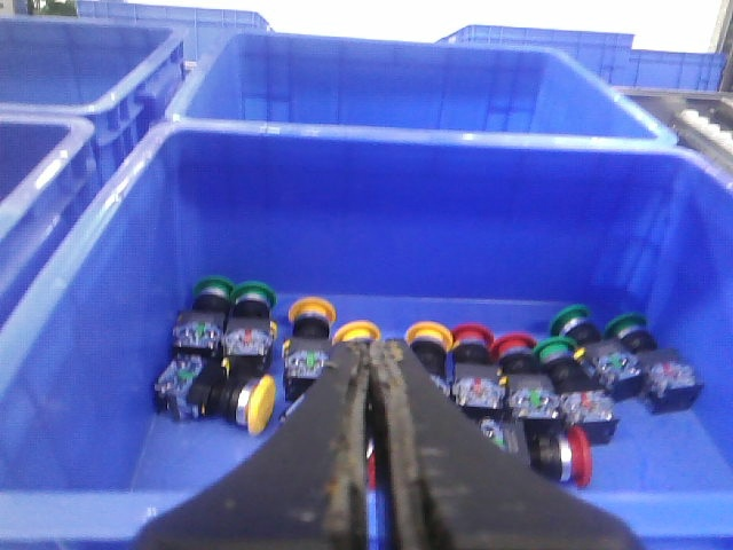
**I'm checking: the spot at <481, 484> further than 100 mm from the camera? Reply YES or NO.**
NO

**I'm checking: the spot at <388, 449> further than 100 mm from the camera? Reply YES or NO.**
NO

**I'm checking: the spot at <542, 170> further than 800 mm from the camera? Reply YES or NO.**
NO

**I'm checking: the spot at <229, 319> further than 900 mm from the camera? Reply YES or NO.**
NO

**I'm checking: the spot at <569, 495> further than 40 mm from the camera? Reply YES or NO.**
YES

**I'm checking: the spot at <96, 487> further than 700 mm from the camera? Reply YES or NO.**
NO

